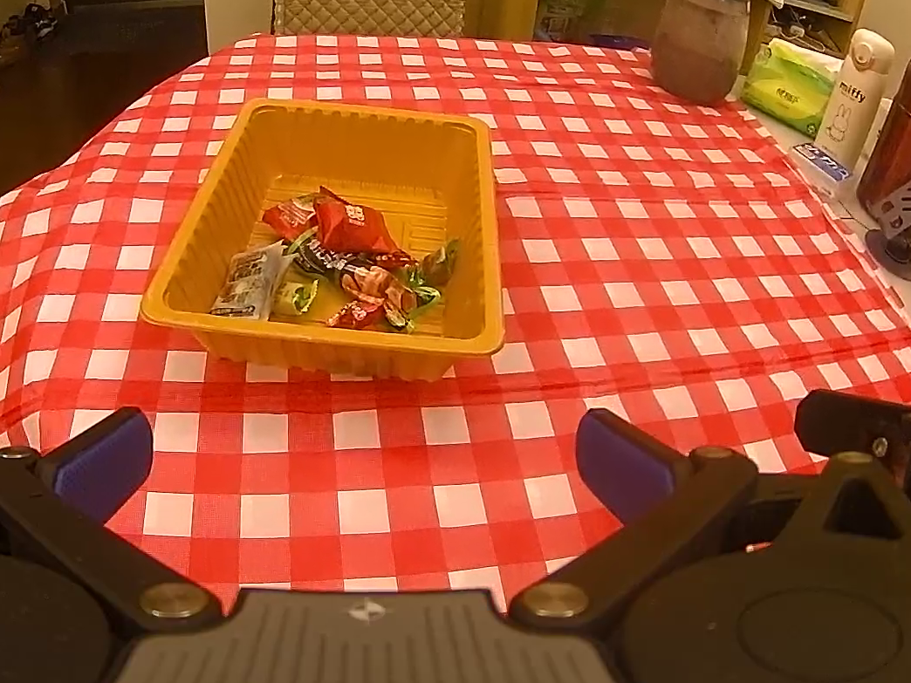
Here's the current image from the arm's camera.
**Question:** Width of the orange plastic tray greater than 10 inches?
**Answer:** no

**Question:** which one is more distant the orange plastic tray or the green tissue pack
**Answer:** the green tissue pack

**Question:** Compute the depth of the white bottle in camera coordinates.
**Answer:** approximately 23.9 inches

